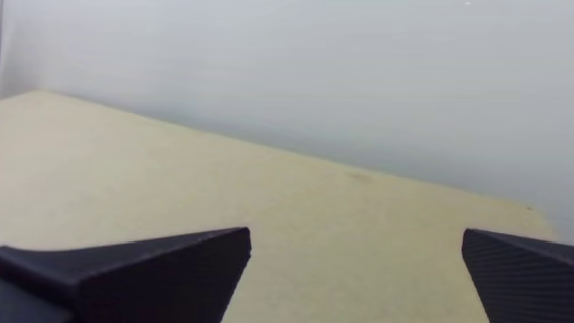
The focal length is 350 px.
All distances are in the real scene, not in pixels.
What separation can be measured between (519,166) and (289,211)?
0.438 m

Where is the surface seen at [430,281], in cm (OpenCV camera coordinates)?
(13.4, 11.8, 29.9)

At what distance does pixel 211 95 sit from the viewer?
0.652 metres

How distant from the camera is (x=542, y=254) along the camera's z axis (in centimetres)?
5.7

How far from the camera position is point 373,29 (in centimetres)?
53.4

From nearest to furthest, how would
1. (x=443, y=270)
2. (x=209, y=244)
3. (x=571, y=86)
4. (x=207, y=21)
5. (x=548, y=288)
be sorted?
(x=548, y=288), (x=209, y=244), (x=443, y=270), (x=571, y=86), (x=207, y=21)

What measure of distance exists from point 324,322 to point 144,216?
0.721ft

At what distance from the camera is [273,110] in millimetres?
625

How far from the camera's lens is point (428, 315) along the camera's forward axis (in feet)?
0.840

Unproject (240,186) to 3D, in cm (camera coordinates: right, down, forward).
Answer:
(-6.2, 3.3, 45.1)

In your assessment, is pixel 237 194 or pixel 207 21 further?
pixel 207 21

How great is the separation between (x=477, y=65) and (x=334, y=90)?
0.824 feet

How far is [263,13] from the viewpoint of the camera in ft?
1.909

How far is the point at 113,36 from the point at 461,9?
722 mm

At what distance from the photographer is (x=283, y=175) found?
0.499 metres

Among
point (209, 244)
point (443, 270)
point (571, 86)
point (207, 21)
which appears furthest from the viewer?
point (207, 21)

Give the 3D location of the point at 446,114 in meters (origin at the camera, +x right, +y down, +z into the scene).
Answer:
(0.269, -0.081, 0.541)

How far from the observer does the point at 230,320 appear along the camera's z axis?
0.241 metres

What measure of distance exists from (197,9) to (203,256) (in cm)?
63.9

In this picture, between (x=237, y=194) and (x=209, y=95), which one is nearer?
(x=237, y=194)

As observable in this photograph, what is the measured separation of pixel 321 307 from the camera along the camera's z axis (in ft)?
0.865

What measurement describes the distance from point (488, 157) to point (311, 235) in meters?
0.386

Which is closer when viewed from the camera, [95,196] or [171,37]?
[95,196]
